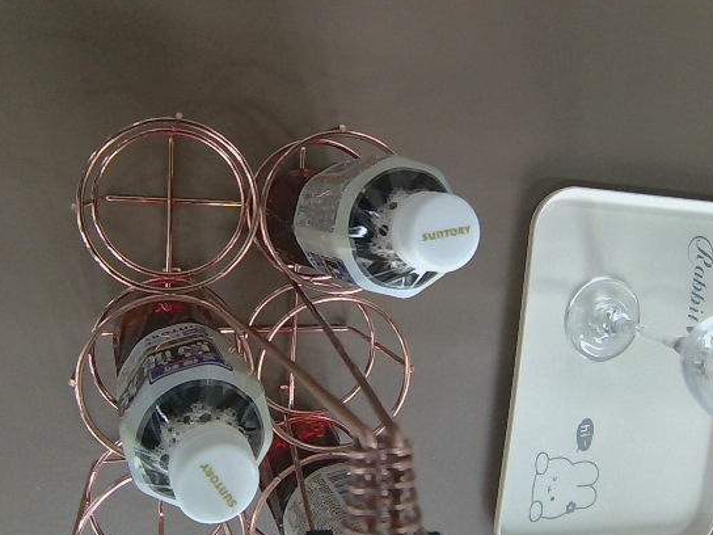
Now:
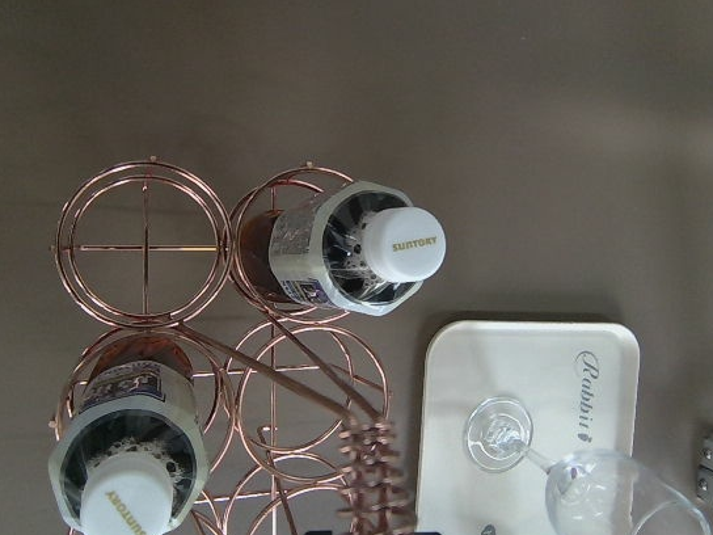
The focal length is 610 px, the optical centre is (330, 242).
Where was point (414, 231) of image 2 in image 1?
moved
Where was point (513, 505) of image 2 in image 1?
[613, 398]
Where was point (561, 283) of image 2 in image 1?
[679, 156]
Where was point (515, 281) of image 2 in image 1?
[629, 150]
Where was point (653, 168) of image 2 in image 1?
out of view
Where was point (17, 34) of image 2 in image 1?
out of view
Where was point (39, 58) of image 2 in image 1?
out of view
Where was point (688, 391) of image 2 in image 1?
out of view
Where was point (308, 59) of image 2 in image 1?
out of view
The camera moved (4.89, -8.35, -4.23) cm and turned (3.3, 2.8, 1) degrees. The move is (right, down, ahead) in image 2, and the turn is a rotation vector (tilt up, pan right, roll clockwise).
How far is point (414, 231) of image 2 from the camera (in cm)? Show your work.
In image 1: it moved, so can't triangulate
Estimated depth ≈ 26.2 cm
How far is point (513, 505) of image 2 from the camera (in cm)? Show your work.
In image 1: (613, 398)
Lens distortion: small
Corrected for the turn = (613, 398) rotated by (-3.3, -2.8, -1) degrees = (585, 428)
Disparity in y = 428 − 505 = -77 px
Pixels from centre = 428 − 242 = 186 px
Depth = (focal length × move down − pixels from centre × move ahead) / disparity = (610 × (-8.35) − 186 × (-4.23)) / (-77) = (-5093.5 − (-786.78)) / (-77) = -4306.72 / (-77) = 55.9 cm
